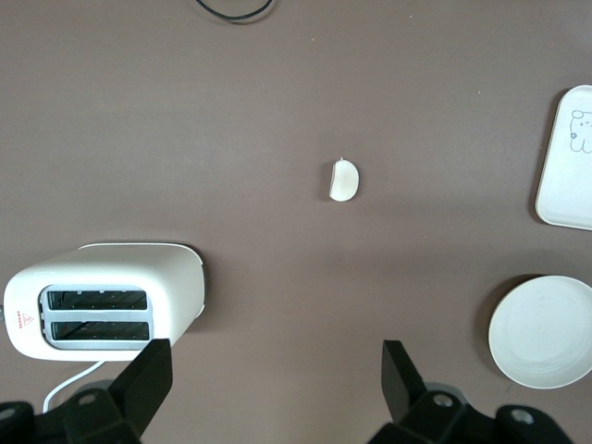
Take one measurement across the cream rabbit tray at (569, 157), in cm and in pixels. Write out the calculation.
Actual span ≈ 20.8 cm
Edges: (563, 96), (563, 226)
Apparent span = 226 − 96 = 130 px
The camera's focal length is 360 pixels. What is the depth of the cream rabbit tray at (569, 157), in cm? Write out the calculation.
Distance = focal length × actual span / apparent span = 360 × 20.8 / 130 = 57.6 cm
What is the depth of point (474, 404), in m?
0.638
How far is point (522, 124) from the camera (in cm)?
57.4
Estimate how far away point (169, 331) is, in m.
0.462
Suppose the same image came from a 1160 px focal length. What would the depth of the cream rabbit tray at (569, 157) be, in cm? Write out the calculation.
Distance = focal length × actual span / apparent span = 1160 × 20.8 / 130 = 185.6 cm
